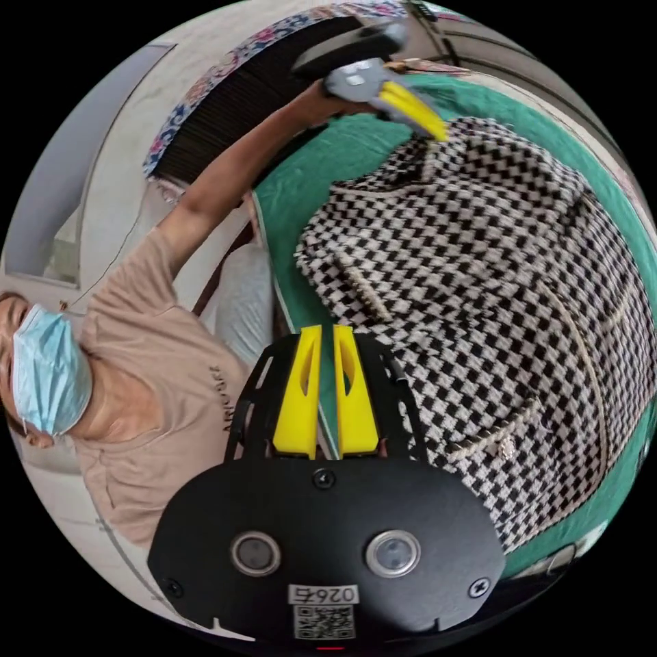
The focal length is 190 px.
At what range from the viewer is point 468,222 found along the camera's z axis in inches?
6.96

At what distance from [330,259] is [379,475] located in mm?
266

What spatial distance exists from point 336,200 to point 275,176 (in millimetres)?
356

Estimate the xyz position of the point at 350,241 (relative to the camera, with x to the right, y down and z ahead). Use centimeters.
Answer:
(2.9, -13.0, 25.8)

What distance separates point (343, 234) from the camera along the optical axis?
0.891ft

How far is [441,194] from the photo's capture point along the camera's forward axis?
0.19 metres

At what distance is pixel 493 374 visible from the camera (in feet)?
0.55

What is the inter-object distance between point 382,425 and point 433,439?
183 mm

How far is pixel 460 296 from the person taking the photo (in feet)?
0.62

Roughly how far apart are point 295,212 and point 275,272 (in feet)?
0.47

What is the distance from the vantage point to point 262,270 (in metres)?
0.37

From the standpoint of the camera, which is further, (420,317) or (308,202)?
(308,202)

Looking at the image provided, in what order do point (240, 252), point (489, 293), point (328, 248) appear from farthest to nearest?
point (240, 252) → point (328, 248) → point (489, 293)

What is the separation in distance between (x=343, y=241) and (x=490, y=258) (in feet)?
0.66

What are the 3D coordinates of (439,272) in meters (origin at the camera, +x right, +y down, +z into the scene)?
(0.129, -0.071, 0.200)

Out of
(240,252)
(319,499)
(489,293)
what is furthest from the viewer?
(240,252)

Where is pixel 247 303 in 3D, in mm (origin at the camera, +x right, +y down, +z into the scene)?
(-175, -61, 381)

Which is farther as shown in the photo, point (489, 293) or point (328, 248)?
point (328, 248)

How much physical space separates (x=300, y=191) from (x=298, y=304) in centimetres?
28.2

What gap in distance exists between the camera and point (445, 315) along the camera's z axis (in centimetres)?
20.1

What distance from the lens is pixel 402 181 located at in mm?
234

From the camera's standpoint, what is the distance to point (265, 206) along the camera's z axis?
43.5 cm

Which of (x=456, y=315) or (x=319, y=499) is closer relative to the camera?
(x=319, y=499)
